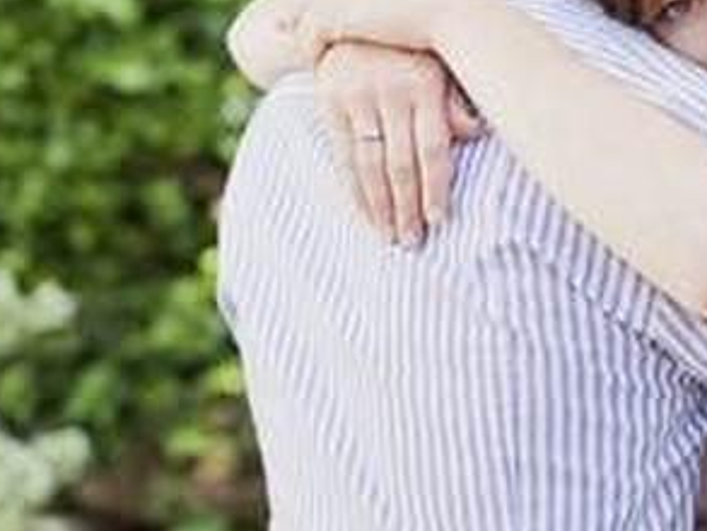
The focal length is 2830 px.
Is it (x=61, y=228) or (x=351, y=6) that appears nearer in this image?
(x=351, y=6)

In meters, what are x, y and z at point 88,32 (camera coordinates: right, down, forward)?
(-0.56, -0.49, 5.97)

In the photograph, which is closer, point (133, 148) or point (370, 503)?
point (370, 503)

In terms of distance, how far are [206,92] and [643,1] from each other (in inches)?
173

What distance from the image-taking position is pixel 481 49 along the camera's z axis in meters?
1.52

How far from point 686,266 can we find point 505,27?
0.20 m

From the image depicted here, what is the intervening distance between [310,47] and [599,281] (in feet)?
1.02

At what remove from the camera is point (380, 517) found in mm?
1551

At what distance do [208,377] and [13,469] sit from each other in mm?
1598

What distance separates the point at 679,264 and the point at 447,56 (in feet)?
0.72

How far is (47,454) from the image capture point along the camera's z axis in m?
4.39

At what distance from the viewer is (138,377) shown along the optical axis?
6.00 m

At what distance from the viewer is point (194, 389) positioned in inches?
235

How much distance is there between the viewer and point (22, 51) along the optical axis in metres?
5.96

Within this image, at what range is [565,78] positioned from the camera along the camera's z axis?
4.81 feet

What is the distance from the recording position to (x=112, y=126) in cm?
600

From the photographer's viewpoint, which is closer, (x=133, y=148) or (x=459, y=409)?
(x=459, y=409)

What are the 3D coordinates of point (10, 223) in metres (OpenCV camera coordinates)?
(-0.72, -0.09, 5.99)

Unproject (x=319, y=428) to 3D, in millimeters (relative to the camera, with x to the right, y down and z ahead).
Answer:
(-19, 91, 1600)

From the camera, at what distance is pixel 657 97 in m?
1.46

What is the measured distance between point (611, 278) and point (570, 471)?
0.10m
